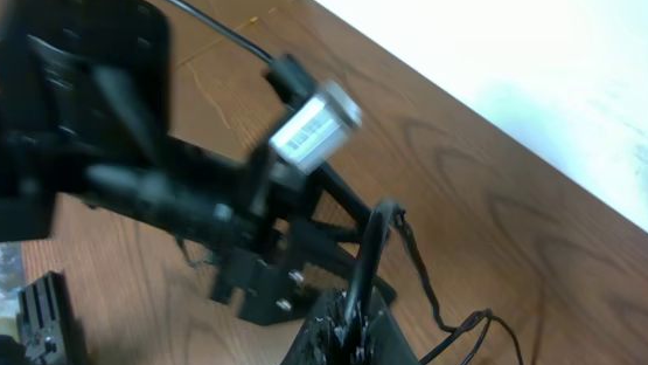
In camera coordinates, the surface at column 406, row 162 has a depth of 24.5 inches.
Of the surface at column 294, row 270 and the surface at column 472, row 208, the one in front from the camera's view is the surface at column 294, row 270.
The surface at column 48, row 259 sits 27.6 inches from the camera.
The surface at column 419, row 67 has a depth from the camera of 27.9 inches.
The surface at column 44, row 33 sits 6.2 inches from the camera.
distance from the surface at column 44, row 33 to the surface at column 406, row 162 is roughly 20.8 inches
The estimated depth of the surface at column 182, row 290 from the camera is 23.5 inches.
